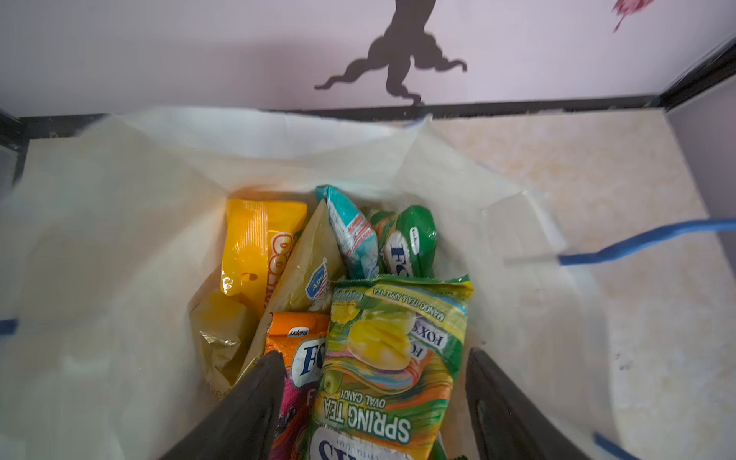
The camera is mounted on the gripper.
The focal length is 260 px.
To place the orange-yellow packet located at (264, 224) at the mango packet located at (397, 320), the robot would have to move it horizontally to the right in the image.
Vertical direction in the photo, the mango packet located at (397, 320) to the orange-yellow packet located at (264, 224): up.
